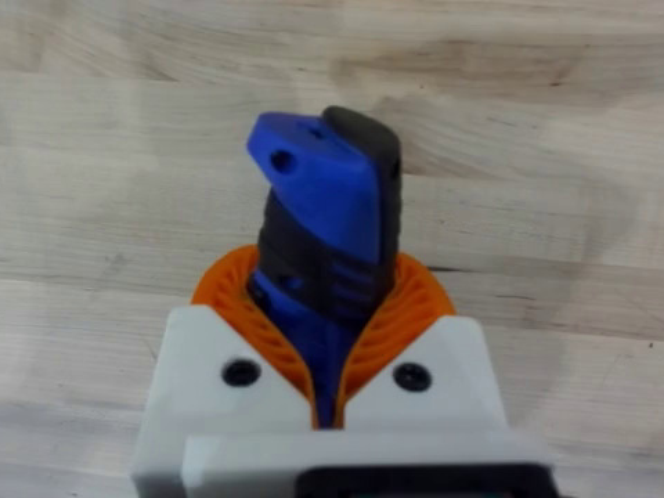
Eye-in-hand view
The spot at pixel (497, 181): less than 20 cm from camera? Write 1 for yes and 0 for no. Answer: 0
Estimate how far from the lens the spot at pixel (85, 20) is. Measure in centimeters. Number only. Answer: 29.7
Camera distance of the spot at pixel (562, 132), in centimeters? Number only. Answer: 30.1
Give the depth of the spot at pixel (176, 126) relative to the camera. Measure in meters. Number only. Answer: 0.309
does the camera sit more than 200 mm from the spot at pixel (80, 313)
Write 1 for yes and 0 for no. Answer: 1
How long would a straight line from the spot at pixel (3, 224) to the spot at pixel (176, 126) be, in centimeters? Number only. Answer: 13.8
